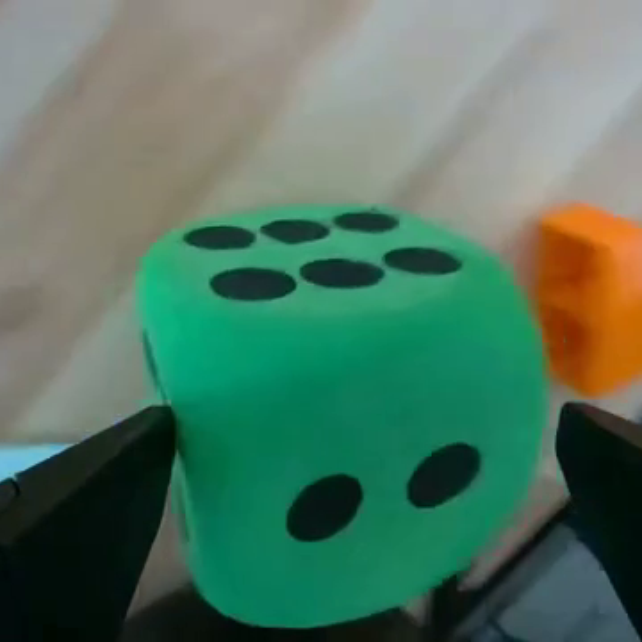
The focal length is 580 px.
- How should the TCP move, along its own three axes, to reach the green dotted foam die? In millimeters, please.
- 5 millimetres left; 18 millimetres up; 6 millimetres back
